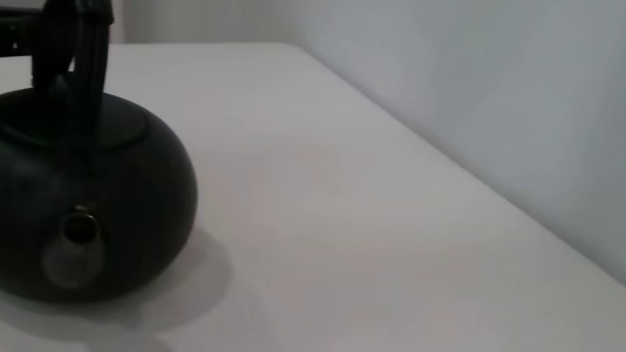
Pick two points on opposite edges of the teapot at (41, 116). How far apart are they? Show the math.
Physical size ≈ 14.6 cm
Edges: (11, 8), (93, 301)
Size in pixels = √((93 − 11)² + (301 − 8)²) = 304 px
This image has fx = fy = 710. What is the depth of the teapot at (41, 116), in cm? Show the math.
Depth = focal length × physical size / size in pixels = 710 × 14.6 / 304 = 34.1 cm
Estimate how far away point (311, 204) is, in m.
0.489
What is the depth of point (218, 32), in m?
0.995
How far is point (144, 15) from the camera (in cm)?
131.3
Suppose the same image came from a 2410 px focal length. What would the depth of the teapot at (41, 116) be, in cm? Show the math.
Depth = focal length × physical size / size in pixels = 2410 × 14.6 / 304 = 115.7 cm
